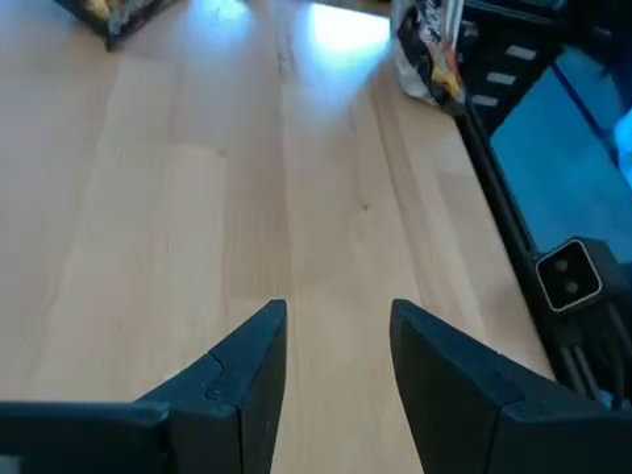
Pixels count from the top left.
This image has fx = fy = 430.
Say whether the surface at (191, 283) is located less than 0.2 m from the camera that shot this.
No.
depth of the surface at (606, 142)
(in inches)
84.1 in.
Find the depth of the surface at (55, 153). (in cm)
29.4 cm.
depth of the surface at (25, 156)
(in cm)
28.6 cm.
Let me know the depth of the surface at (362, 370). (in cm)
27.2 cm.
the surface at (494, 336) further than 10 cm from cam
Yes.
